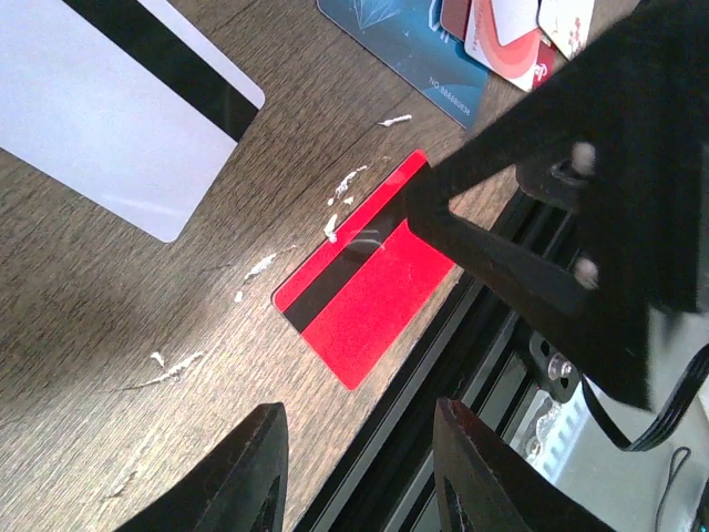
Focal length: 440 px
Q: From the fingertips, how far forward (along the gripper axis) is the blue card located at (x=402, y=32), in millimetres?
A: approx. 112 mm
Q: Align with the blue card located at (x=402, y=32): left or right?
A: right
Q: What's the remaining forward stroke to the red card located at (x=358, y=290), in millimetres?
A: approx. 74 mm
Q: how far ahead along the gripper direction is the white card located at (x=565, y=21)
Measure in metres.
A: approx. 0.185 m
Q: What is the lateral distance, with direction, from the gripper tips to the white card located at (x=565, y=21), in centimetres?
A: 10.7 cm right
